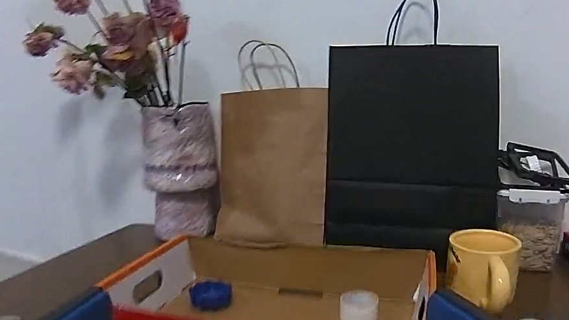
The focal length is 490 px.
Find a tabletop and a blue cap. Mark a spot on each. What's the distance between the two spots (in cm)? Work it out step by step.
Tabletop: at (545, 300), depth ≈ 53.6 cm
Blue cap: at (210, 294), depth ≈ 57.3 cm
Offset across the image ≈ 42.6 cm
Depth offset = 57.3 − 53.6 = 3.7 cm
Distance = √(offset across the image² + depth offset²) = √(42.6² + 3.7²) = 42.8 cm
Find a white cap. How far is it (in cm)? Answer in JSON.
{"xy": [359, 306], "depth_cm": 52.3}
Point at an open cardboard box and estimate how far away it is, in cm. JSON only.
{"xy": [309, 294], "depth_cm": 60.6}
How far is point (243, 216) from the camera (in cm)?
83.1
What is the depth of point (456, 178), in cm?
64.5
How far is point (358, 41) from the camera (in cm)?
77.4
